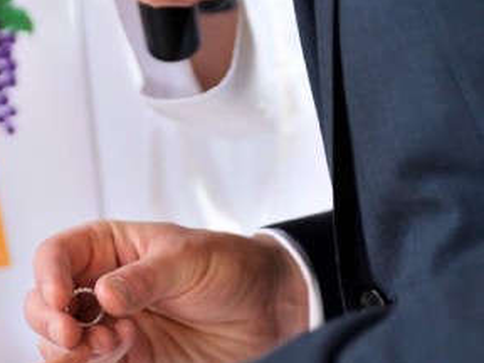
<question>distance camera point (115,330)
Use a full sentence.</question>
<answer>From the lens, point (115,330) is about 1.10 metres away.</answer>
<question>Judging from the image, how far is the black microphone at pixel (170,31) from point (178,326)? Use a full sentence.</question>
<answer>Measured in 3D, the distance from the black microphone at pixel (170,31) to point (178,326) is 0.18 metres.</answer>
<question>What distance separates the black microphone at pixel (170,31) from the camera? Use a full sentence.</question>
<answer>Seen from the camera, the black microphone at pixel (170,31) lies at a depth of 1.23 metres.</answer>
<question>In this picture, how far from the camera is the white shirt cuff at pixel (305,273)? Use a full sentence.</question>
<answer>The distance between the lens and the white shirt cuff at pixel (305,273) is 1.15 metres.</answer>
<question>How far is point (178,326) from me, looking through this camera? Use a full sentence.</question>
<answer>From where the picture was taken, point (178,326) is about 1.18 metres away.</answer>
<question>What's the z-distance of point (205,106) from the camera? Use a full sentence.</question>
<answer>The camera is separated from point (205,106) by 1.32 metres.</answer>
